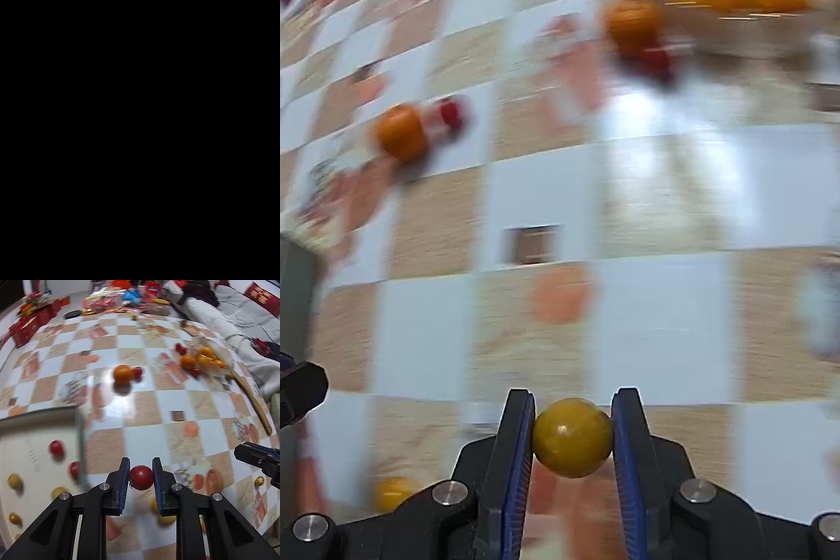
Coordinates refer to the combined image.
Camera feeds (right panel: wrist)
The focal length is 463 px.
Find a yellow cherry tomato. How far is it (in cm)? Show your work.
Pixel: (571, 439)
Endpoints: (572, 397), (572, 479)
Apparent size = 479 − 397 = 82 px
True size ≈ 2.0 cm
Depth = focal length × true size ÷ apparent size = 463 × 2.0 ÷ 82 = 11.3 cm
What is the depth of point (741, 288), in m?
0.188
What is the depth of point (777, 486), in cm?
15.9
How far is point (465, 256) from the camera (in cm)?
23.9
